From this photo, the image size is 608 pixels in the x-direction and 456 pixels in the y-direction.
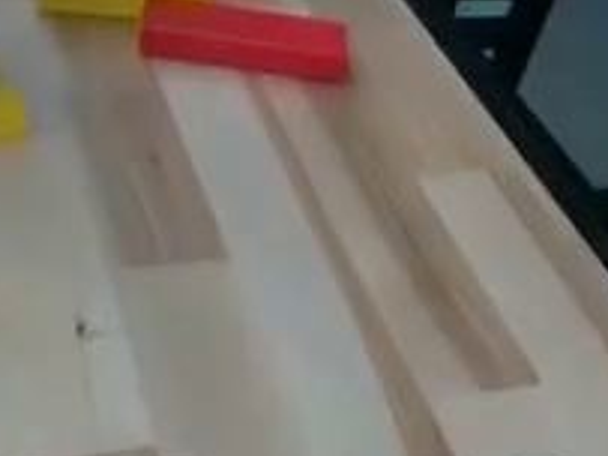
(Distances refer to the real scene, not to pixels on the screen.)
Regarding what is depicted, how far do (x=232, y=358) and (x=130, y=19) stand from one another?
206mm

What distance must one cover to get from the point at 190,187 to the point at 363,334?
0.091 meters

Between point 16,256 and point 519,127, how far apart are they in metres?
0.227

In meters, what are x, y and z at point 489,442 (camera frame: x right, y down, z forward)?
(0.057, 0.066, 0.295)

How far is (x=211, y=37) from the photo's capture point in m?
0.424

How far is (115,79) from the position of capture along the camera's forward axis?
1.344ft

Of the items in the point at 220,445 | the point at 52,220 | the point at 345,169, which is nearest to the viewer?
the point at 220,445

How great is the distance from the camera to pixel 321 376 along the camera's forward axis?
304 millimetres

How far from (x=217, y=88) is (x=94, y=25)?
0.220 ft

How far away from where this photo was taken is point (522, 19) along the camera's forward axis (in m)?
0.763

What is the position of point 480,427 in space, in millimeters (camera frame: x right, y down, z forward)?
(55, 62, 298)

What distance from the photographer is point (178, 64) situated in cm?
42.8

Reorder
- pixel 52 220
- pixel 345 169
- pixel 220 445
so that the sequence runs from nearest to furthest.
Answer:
1. pixel 220 445
2. pixel 52 220
3. pixel 345 169

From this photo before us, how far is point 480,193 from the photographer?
39.4 cm

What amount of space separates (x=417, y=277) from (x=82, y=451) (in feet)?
0.454

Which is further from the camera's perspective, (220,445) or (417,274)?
(417,274)

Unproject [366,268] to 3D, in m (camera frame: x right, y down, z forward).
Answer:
(0.022, 0.015, 0.347)

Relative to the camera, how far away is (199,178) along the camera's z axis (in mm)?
370

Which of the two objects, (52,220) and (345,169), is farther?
(345,169)

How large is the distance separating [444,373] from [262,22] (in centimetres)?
19.4

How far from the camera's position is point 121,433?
273mm

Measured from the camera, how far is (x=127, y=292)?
1.040 feet
